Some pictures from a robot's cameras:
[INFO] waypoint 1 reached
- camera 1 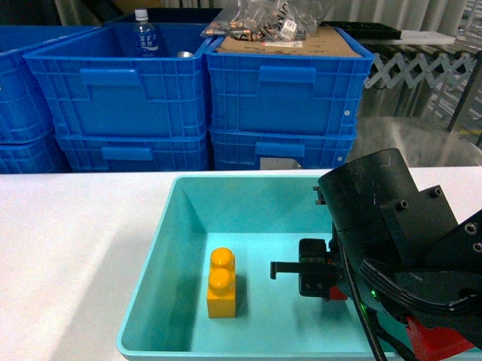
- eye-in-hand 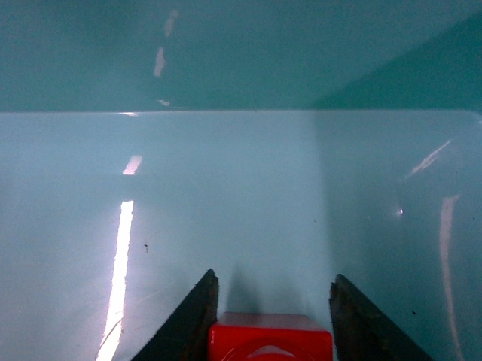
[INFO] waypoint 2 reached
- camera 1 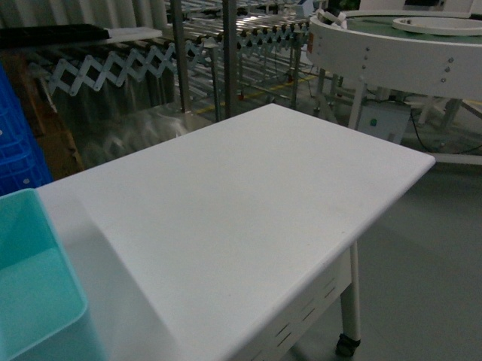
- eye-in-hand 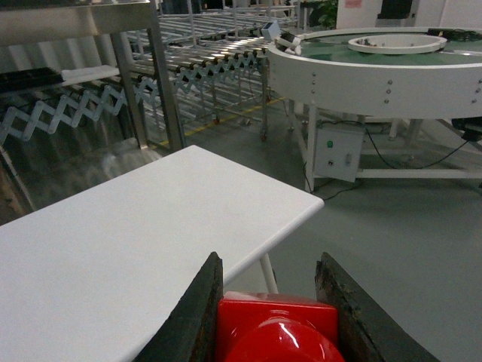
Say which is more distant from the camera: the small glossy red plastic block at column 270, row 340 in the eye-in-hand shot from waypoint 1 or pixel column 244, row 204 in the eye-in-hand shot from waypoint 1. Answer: Pixel column 244, row 204 in the eye-in-hand shot from waypoint 1 is deeper.
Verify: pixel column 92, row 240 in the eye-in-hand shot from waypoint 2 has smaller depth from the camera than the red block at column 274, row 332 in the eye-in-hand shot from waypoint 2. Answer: No
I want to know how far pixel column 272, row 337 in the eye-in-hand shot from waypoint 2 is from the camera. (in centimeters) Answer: I'd say 6.7 centimeters.
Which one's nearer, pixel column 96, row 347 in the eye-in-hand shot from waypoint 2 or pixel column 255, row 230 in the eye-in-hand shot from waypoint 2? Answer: Should be pixel column 96, row 347 in the eye-in-hand shot from waypoint 2.
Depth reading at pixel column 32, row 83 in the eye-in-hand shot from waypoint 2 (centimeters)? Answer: 150.5 centimeters.
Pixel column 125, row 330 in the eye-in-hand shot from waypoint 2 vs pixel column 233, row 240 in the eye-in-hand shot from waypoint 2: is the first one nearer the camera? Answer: Yes
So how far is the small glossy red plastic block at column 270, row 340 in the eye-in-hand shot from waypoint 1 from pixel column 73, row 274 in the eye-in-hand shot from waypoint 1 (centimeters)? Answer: Looks like 8.1 centimeters.
